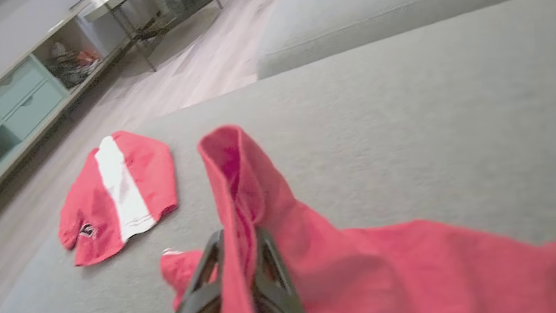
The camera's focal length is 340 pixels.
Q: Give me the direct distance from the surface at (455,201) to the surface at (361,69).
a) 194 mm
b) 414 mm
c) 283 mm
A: a
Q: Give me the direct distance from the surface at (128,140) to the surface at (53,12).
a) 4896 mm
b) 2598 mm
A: b
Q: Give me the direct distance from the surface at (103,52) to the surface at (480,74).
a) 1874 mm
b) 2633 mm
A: b
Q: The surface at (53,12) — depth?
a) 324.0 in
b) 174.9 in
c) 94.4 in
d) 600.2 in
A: c
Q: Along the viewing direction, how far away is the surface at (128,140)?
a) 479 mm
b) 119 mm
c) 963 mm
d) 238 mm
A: a
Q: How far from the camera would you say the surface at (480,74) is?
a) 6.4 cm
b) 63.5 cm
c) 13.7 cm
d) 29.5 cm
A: d
